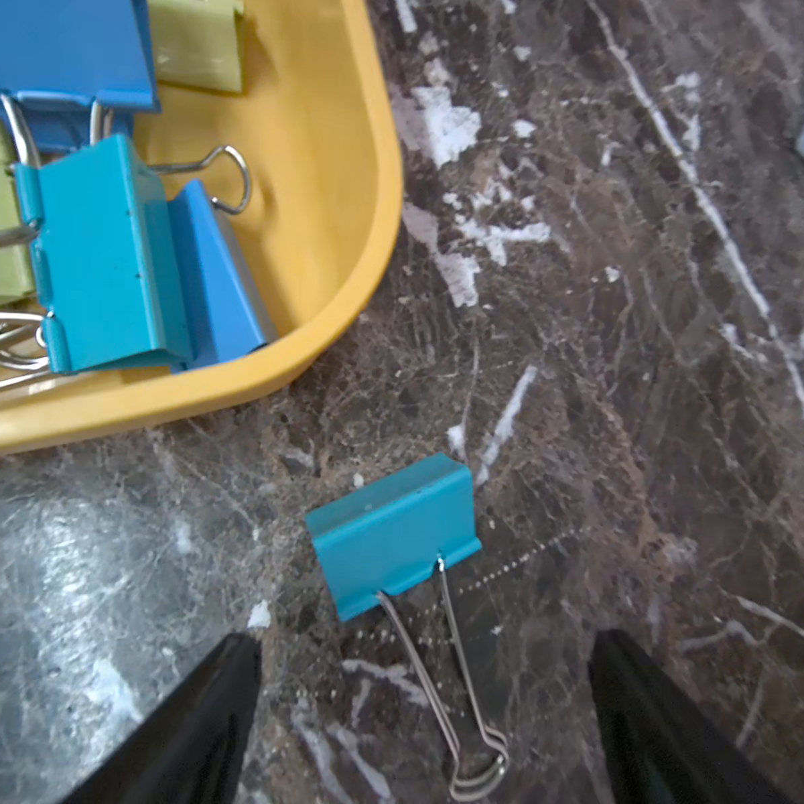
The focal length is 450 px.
[request] If this photo were cropped to just its right half, would most of the blue clip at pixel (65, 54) survive the crop?
A: no
B: yes
[reply] A: no
[request] If the image centre were the origin and the x-axis pointed right, would the blue clip's x value be positive or negative?
A: positive
B: negative
[reply] B: negative
